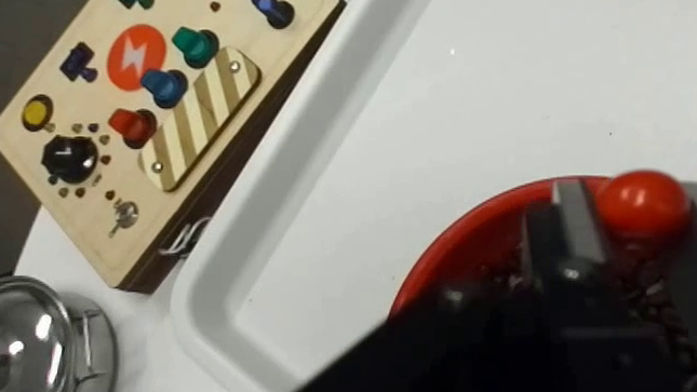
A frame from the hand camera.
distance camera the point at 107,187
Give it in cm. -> 45.4 cm
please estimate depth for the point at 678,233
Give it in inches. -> 6.0 in
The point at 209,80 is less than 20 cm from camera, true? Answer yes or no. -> no
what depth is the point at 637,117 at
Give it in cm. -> 34.4 cm
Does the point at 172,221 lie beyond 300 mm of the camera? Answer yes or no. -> yes
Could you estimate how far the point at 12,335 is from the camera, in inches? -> 17.7 in
